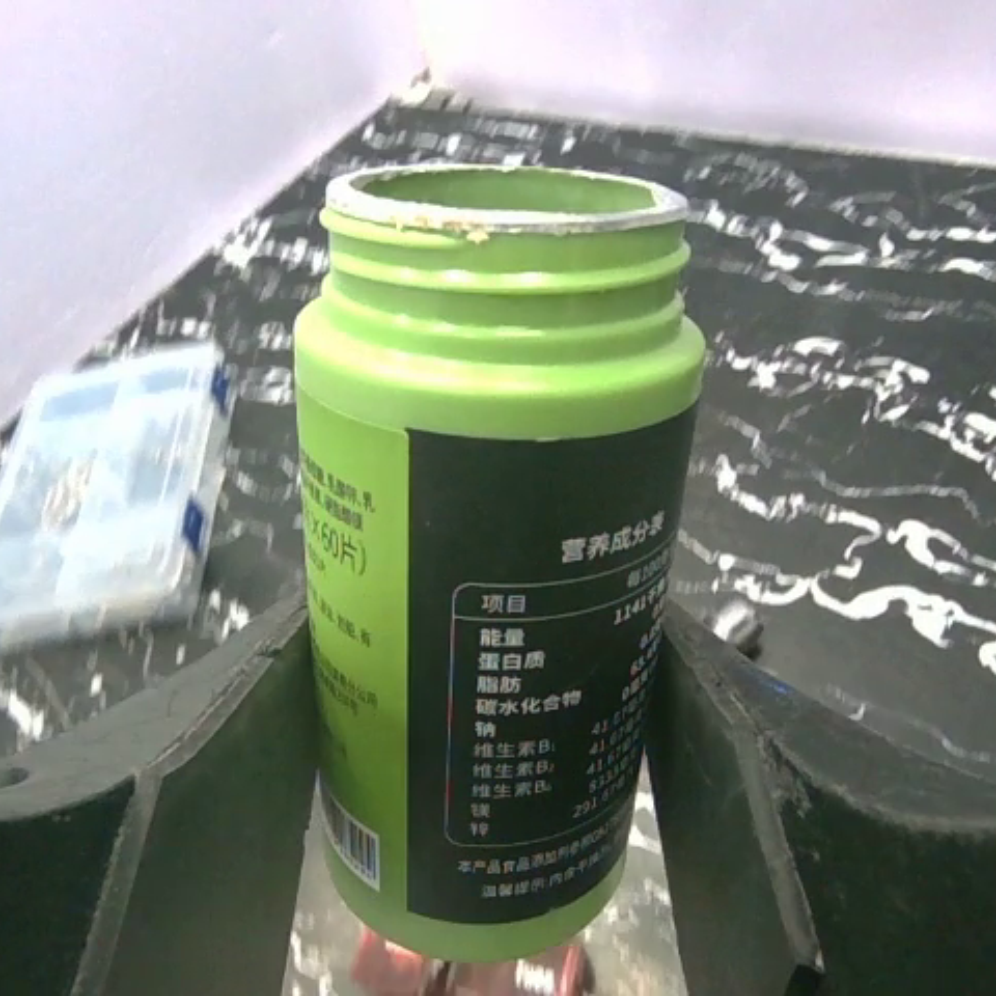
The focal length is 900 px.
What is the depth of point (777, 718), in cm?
9.2
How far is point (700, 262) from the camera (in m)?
0.62
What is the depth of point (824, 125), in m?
0.69
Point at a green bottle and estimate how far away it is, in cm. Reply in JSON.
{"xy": [496, 341], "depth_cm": 8.8}
